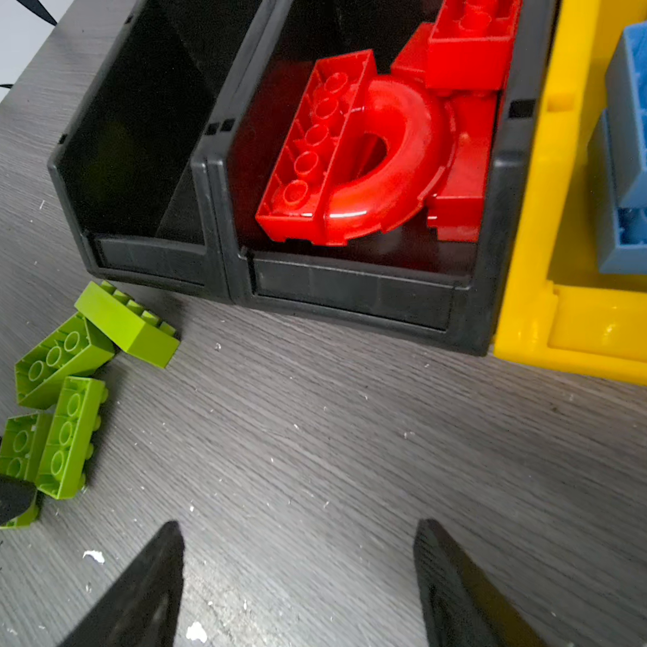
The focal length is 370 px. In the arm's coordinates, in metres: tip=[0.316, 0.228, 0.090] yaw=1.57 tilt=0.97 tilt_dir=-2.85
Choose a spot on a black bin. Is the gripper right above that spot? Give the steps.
Black bin: at (402, 284)
Spot straight below the gripper: (368, 527)
Offset right in the picture ≈ 0.031 m
Offset up in the picture ≈ 0.081 m
Picture right, in the arm's axes = (cos(yaw), sin(yaw)) = (cos(1.57), sin(1.57)) = (0.001, 1.000)
Picture up, in the arm's axes = (-sin(yaw), cos(yaw)) = (-1.000, 0.001)
Move = offset right · picture right + offset up · picture up = 0.031 · (0.001, 1.000) + 0.081 · (-1.000, 0.001) = (-0.081, 0.031) m
Goal = tip + move = (0.316, 0.228) + (-0.081, 0.031) = (0.235, 0.259) m
Length of the move = √((-0.081)² + 0.031²) = 0.087 m
Lined up (within 0.02 m)? 0.087 ≥ 0.02, so no
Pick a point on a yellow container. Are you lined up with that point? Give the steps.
Yellow container: at (638, 329)
Spot straight below the gripper: (368, 527)
Offset right in the picture ≈ 0.098 m
Offset up in the picture ≈ 0.052 m
Picture right, in the arm's axes = (cos(yaw), sin(yaw)) = (cos(1.57), sin(1.57)) = (0.001, 1.000)
Picture up, in the arm's axes = (-sin(yaw), cos(yaw)) = (-1.000, 0.001)
Move = offset right · picture right + offset up · picture up = 0.098 · (0.001, 1.000) + 0.052 · (-1.000, 0.001) = (-0.052, 0.098) m
Goal = tip + move = (0.316, 0.228) + (-0.052, 0.098) = (0.264, 0.326) m
Length of the move = √((-0.052)² + 0.098²) = 0.111 m
Lined up (within 0.02 m)? 0.111 ≥ 0.02, so no
